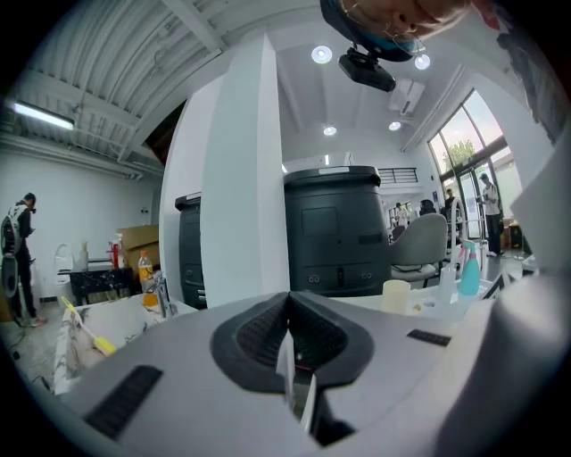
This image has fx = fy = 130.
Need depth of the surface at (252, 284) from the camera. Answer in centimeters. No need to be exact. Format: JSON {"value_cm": 31}
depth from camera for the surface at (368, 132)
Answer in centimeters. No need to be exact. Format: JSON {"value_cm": 484}
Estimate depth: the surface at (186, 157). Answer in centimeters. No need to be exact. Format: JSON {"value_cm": 94}
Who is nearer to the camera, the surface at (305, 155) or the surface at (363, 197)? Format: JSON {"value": "surface at (363, 197)"}
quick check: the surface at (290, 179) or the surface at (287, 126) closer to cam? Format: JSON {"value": "surface at (290, 179)"}
